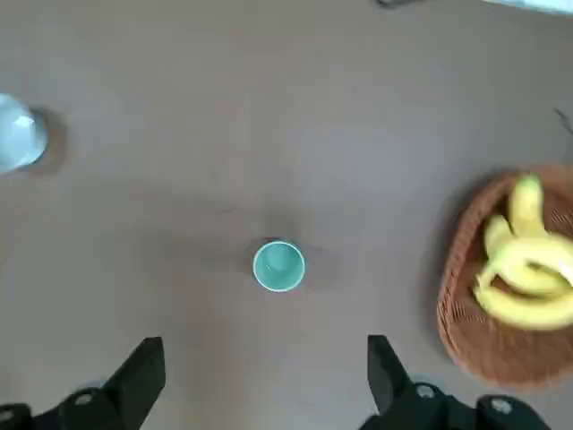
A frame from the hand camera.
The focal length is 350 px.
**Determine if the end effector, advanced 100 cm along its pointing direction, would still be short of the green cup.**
no

